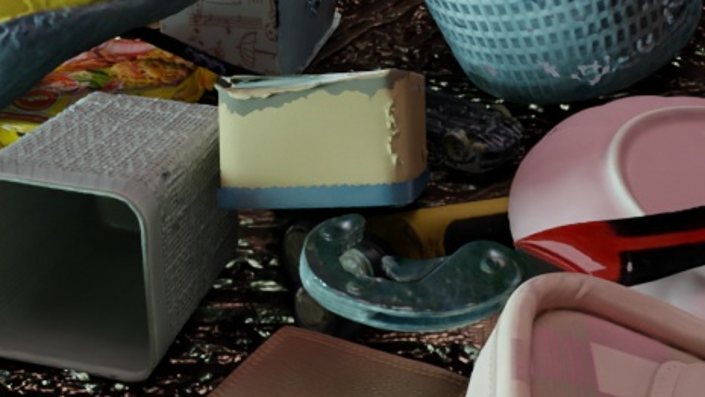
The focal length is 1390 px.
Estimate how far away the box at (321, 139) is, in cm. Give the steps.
Edges: (218, 142), (426, 138)
Real size: about 9.6 cm
Size in the image = sqrt((426 - 218)^2 + (142 - 138)^2) = 208 px
Distance = focal length * real size / size in the image = 1390 * 9.6 / 208 = 64.2 cm
